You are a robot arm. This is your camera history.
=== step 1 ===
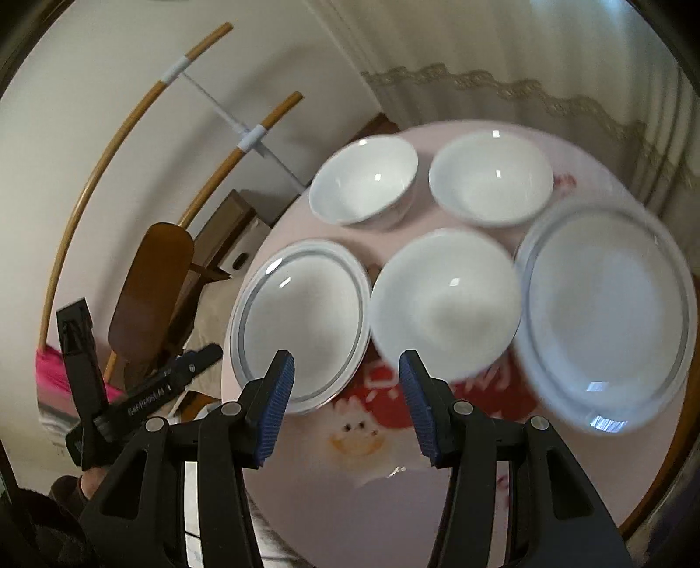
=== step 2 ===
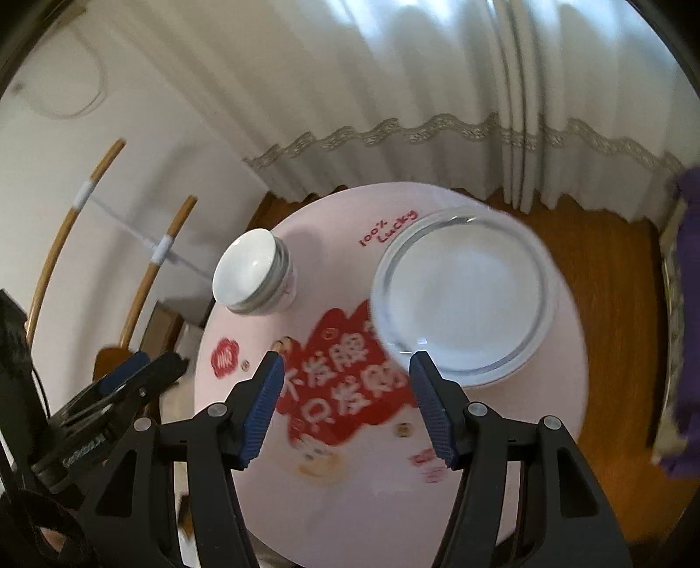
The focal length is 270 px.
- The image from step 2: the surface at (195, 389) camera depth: 43.3 cm
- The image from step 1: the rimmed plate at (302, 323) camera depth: 32.8 cm
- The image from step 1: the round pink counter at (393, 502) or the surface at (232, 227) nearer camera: the round pink counter at (393, 502)
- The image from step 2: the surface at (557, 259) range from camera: 81.3 cm
